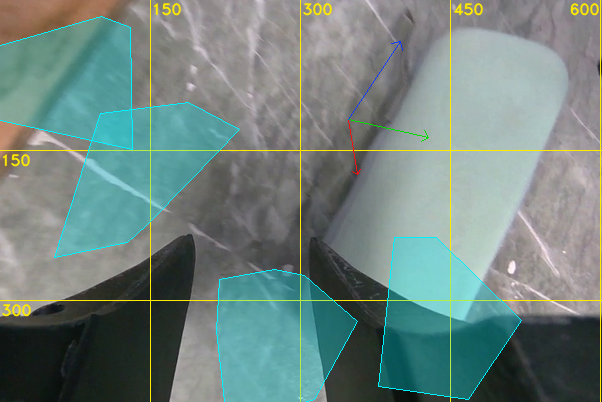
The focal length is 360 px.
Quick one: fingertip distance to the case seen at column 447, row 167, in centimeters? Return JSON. {"value_cm": 9.6}
